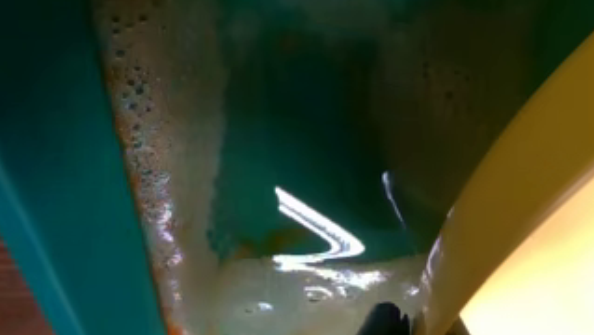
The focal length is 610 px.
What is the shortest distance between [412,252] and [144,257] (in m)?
0.045

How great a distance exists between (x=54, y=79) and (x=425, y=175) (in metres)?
0.051

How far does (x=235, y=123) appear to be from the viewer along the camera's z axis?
0.084 m

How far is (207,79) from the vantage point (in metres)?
0.078

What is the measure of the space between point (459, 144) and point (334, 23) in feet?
0.092

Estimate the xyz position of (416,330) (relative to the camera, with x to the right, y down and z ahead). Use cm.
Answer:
(1.7, 2.3, 8.6)

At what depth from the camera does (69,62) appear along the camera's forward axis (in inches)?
2.93

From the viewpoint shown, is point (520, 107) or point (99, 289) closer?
point (520, 107)

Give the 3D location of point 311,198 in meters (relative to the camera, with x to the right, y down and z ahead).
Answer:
(0.003, 0.005, 0.096)

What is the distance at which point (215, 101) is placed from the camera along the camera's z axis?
0.264ft

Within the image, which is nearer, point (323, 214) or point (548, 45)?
point (548, 45)

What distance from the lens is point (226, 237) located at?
0.104 m

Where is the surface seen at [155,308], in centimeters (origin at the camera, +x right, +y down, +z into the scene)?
(-2.5, 2.5, 12.0)

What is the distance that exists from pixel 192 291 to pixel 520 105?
0.224 feet

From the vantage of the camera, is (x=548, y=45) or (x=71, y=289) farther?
(x=71, y=289)

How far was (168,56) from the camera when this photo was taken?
0.246 feet

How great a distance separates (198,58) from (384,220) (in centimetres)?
4.3

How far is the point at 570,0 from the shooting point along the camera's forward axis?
0.221ft

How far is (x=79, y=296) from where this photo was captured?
0.103m

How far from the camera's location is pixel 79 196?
90 millimetres
